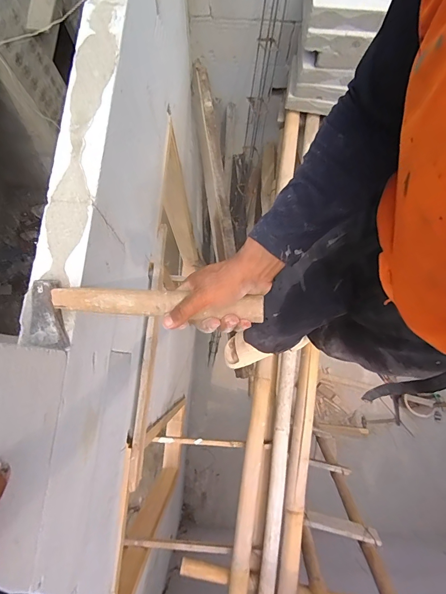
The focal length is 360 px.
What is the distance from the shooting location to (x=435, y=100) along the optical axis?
23.0 centimetres

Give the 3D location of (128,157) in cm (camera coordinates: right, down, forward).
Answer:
(-41.6, -61.8, 155.4)

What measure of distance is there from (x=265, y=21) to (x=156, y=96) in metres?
0.49

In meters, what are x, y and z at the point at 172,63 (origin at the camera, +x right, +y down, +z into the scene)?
(-0.201, -0.934, 1.396)

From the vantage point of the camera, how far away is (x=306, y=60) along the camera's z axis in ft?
4.10

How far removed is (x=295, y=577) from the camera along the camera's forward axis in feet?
4.02

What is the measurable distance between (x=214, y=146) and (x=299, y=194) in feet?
3.66

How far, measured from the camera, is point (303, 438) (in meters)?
1.33

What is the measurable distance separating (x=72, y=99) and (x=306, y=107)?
1.19 m

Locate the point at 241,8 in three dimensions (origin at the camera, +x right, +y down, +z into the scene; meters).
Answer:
(0.065, -1.045, 1.265)

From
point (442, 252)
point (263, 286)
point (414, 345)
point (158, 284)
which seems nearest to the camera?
point (442, 252)

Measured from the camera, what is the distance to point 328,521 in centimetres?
154.5

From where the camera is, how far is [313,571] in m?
1.27

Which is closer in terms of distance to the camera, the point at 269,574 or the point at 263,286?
the point at 263,286

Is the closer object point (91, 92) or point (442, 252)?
point (442, 252)

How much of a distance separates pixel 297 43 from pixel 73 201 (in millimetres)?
1319

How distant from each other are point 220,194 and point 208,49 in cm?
63.7

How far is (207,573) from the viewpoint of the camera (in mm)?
1263

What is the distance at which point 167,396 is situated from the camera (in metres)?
1.79

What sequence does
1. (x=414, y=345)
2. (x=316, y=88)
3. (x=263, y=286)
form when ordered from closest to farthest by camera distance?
(x=263, y=286), (x=414, y=345), (x=316, y=88)

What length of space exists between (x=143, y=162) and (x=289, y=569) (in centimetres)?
168.9

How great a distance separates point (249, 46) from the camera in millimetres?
1427

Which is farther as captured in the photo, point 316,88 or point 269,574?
point 316,88
